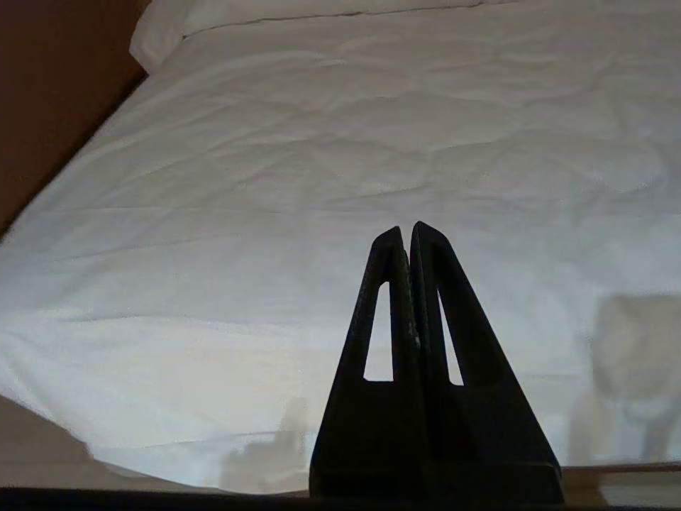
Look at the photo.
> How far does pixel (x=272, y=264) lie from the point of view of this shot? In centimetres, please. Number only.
47.9
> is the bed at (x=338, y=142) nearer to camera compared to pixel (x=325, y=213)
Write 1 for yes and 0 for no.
0
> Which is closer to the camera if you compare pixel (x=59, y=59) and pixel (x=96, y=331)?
pixel (x=96, y=331)
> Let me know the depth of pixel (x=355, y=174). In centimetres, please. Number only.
57.3
